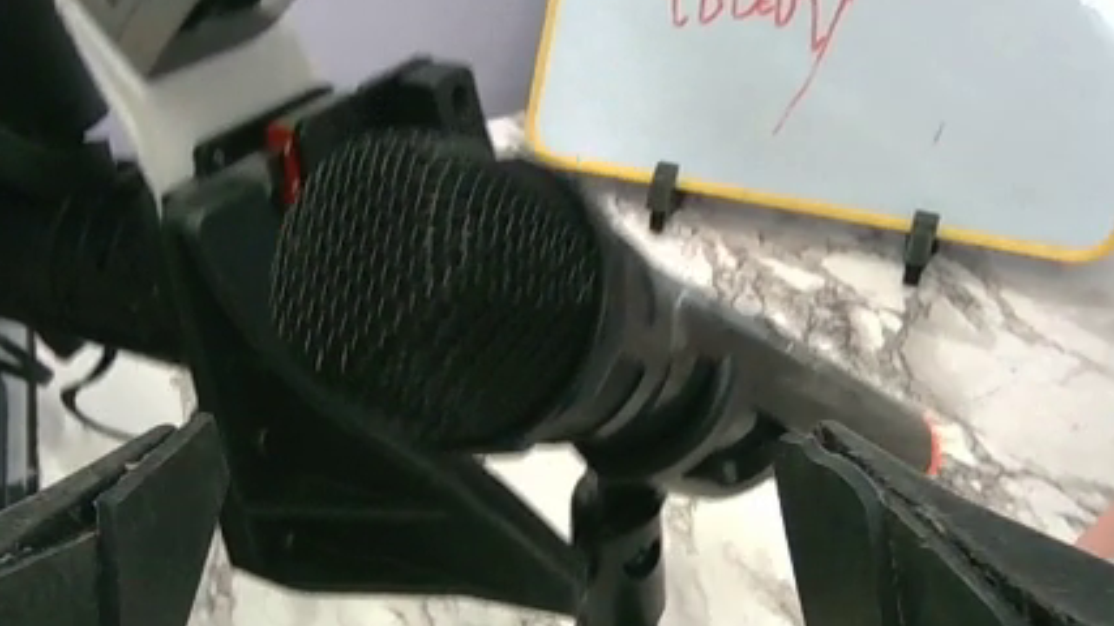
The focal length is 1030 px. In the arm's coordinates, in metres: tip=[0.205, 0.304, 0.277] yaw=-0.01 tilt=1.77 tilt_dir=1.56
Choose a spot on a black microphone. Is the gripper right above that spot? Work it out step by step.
Black microphone: at (463, 301)
Going straight down, the gripper lands at: (502, 449)
Offset right in the picture: about -0.004 m
Offset up in the picture: about 0.011 m
Picture right, in the arm's axes = (cos(yaw), sin(yaw)) = (cos(-0.01), sin(-0.01)) = (1.000, -0.010)
Picture up, in the arm's axes = (-sin(yaw), cos(yaw)) = (0.010, 1.000)
Move = offset right * picture right + offset up * picture up = -0.004 * (1.000, -0.010) + 0.011 * (0.010, 1.000) = (-0.004, 0.011) m
New position = tip + move = (0.205, 0.304) + (-0.004, 0.011) = (0.201, 0.315) m
Length of the move = sqrt((-0.004)^2 + 0.011^2) = 0.012 m
Lined up (within 0.02 m)? 0.012 < 0.02, so yes
